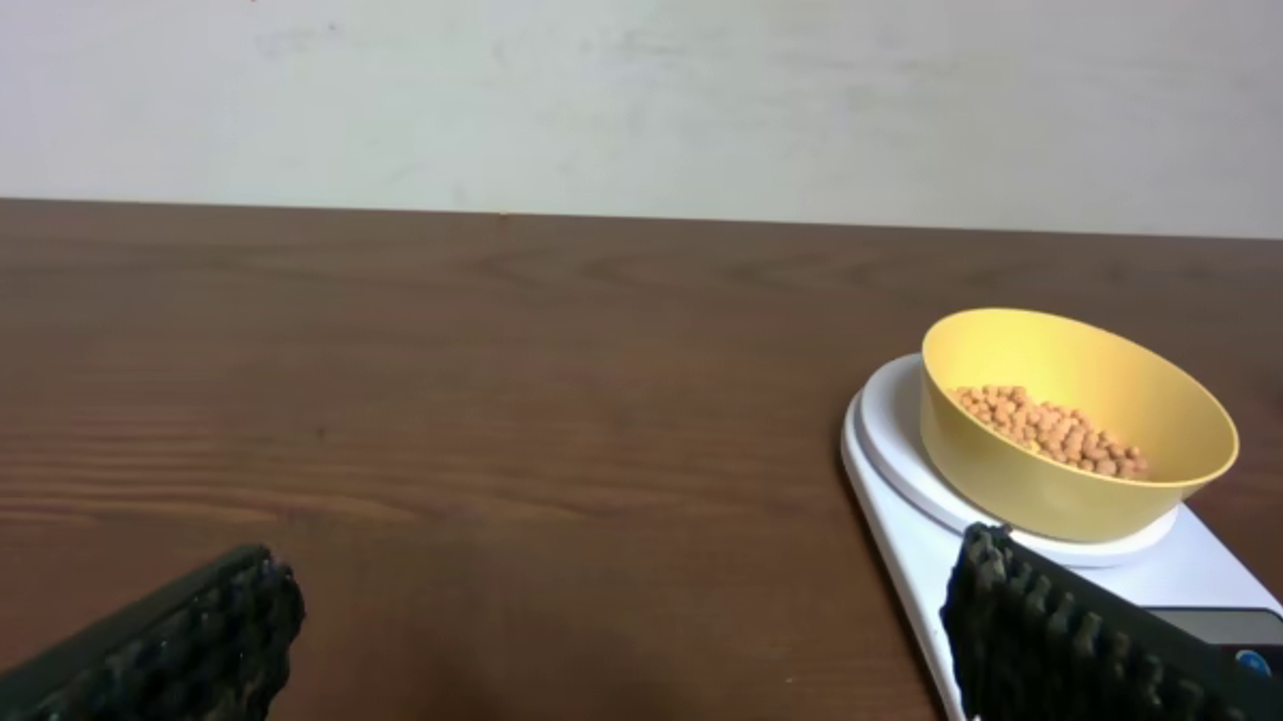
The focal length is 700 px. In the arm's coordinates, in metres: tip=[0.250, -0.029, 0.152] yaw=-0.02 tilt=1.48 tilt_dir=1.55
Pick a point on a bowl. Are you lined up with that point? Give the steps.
Bowl: at (1080, 421)
Spot straight below the gripper: below the image
Error right in the image ≈ 0.229 m
Error up in the image ≈ 0.200 m
Image right, in the arm's axes = (cos(yaw), sin(yaw)) = (cos(-0.02), sin(-0.02)) = (1.000, -0.020)
Image up, in the arm's axes = (-sin(yaw), cos(yaw)) = (0.020, 1.000)
Move = error right × image right + error up × image up = 0.229 × (1.000, -0.020) + 0.200 × (0.020, 1.000) = (0.233, 0.195) m
Goal = tip + move = (0.250, -0.029) + (0.233, 0.195) = (0.483, 0.166) m
Length of the move = √(0.233² + 0.195²) = 0.304 m
Lined up (within 0.02 m)? 0.304 ≥ 0.02, so no
